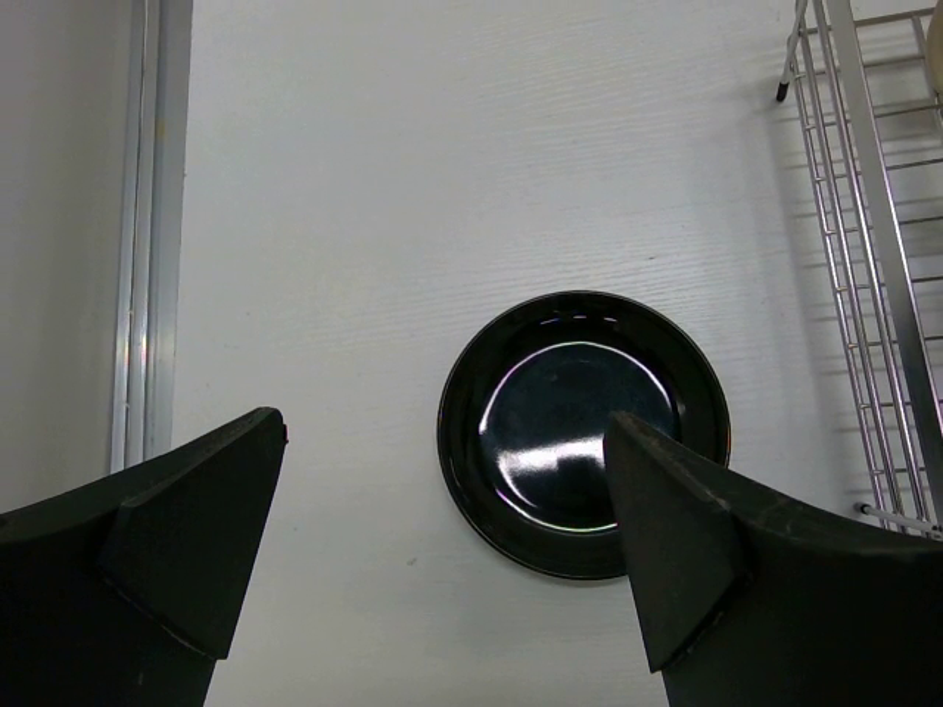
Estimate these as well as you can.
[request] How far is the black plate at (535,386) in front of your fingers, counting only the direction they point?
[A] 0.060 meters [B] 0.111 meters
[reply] B
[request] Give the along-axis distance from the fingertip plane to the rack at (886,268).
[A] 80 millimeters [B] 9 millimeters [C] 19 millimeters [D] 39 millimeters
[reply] A
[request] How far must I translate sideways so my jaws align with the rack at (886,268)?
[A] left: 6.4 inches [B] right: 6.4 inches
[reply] B
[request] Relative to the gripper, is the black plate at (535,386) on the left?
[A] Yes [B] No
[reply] B
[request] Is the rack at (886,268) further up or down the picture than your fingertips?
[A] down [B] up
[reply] B
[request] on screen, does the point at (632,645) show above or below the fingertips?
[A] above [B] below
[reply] B
